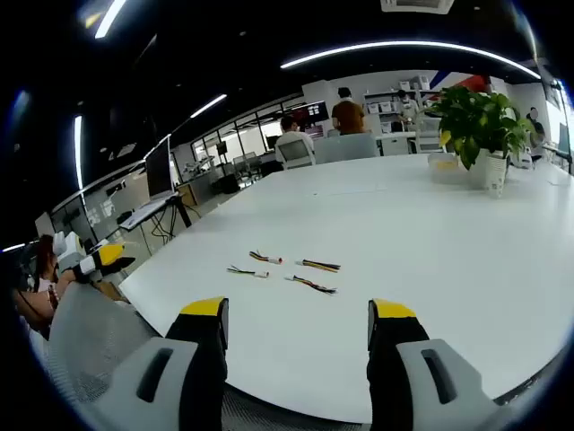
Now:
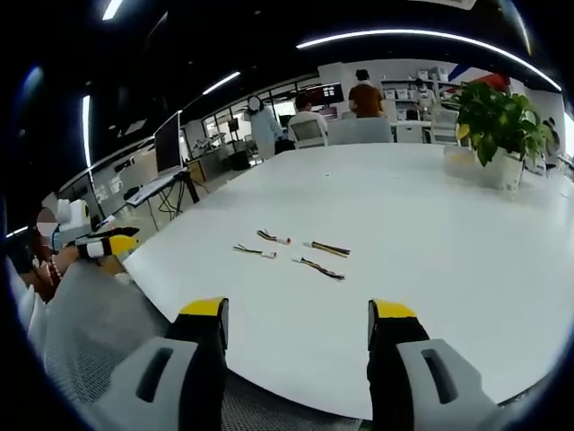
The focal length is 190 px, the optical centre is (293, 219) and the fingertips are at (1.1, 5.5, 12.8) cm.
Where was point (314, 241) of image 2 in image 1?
[305, 259]
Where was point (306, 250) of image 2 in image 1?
[297, 268]
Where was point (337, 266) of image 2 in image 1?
[328, 281]
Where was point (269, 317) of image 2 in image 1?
[266, 333]
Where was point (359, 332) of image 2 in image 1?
[355, 340]
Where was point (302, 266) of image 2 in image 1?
[295, 283]
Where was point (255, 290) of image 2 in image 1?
[250, 308]
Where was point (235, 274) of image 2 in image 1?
[230, 292]
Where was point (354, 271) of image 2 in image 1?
[345, 284]
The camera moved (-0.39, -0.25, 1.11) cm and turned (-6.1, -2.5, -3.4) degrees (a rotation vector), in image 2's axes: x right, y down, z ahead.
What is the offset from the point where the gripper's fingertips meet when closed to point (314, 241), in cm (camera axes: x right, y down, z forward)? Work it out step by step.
Match in image 1: (305, 259)
Lens distortion: small
Without the rotation = (305, 259) rotated by (6.1, 2.5, 3.4) degrees = (311, 239)
Parallax in x = 311 - 314 = -3 px, too small to triangulate
Depth ≈ 33.1 cm
Right of the camera = (x - centre x) · depth / focal length = (314 - 293) · 33.1 / 190 = 3.7 cm
Down from the camera = (y - centre y) · depth / focal length = (241 - 219) · 33.1 / 190 = 3.8 cm
From the fingertips = (right, down, depth) - fingertips = (3.7, 3.8, 33.1) - (1.1, 5.5, 12.8) = (2.6, -1.7, 20.3) cm
If I closed now, would that point be between the fingertips? no
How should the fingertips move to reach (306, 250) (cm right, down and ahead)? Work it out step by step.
Match in image 1: (297, 268)
Lens distortion: small
Without the rotation = (297, 268) rotated by (6.1, 2.5, 3.4) degrees = (303, 247)
Parallax in x = 303 - 306 = -3 px, too small to triangulate
Depth ≈ 31.4 cm
Right of the camera ≈ 2.1 cm
Down from the camera ≈ 5.3 cm
From the fingertips = (right, down, depth) - fingertips = (2.1, 5.3, 31.4) - (1.1, 5.5, 12.8) = (1.0, -0.2, 18.6) cm
If I closed now, would that point be between the fingertips? no
